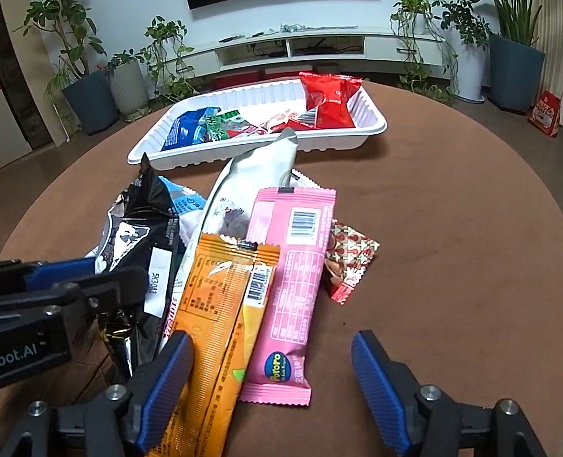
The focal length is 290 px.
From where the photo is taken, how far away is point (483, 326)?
14.1cm

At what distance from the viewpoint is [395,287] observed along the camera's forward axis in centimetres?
17.3

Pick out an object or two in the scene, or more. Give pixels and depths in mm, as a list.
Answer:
- pink bar (294, 272): 145 mm
- small red-patterned candy (351, 258): 184 mm
- orange bar (217, 324): 125 mm
- white tray (341, 139): 282 mm
- black pack (141, 224): 157 mm

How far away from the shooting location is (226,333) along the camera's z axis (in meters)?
0.123

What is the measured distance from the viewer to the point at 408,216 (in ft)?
0.717

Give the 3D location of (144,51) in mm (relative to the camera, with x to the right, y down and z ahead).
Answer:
(-1089, -1490, 1898)

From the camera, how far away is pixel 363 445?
108 mm

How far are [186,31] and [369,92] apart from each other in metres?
2.280

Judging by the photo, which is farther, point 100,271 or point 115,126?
point 115,126

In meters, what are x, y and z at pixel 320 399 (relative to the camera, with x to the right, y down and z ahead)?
(0.021, 0.086, 0.130)

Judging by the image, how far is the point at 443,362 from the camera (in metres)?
0.132

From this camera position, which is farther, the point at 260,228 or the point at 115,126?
the point at 115,126

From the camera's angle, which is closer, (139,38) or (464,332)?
(464,332)

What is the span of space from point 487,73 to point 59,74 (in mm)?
3953

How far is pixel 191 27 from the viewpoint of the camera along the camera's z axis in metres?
2.051

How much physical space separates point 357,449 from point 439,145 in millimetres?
312

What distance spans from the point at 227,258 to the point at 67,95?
9.773 ft

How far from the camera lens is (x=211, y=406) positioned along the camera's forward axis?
109 millimetres
